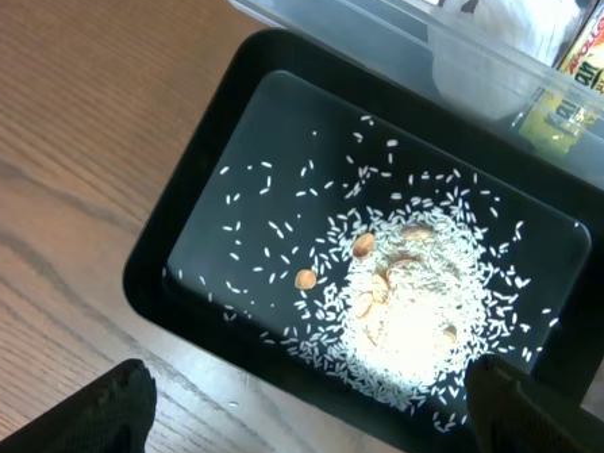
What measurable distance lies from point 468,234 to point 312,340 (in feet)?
0.41

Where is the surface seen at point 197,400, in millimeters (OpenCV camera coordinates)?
(-69, 115, 290)

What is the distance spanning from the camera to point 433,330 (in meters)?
0.28

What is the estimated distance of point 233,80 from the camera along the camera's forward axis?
0.27m

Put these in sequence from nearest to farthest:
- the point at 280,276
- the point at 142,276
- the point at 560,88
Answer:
the point at 560,88
the point at 142,276
the point at 280,276

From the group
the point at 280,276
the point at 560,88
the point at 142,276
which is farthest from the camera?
the point at 280,276

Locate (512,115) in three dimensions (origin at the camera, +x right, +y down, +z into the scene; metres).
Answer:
(0.125, -0.066, 0.257)

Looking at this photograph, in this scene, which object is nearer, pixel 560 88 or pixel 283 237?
pixel 560 88

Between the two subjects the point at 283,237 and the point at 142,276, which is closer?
the point at 142,276

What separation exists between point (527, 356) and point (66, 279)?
0.31m

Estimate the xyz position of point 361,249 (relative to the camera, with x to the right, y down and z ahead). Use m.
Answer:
(0.039, 0.015, 0.287)

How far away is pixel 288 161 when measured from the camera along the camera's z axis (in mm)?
291

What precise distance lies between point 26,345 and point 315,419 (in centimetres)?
19.8

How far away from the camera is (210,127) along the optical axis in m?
0.26

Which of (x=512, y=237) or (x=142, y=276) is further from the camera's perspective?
(x=512, y=237)

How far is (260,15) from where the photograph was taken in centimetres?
28.8

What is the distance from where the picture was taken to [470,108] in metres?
0.27

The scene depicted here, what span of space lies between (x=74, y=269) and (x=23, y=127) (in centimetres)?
10.2

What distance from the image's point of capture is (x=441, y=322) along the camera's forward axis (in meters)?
0.28

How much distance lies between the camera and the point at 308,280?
287mm

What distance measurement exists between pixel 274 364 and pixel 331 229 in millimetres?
94

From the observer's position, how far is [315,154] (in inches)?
11.46

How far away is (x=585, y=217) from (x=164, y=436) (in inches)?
12.28
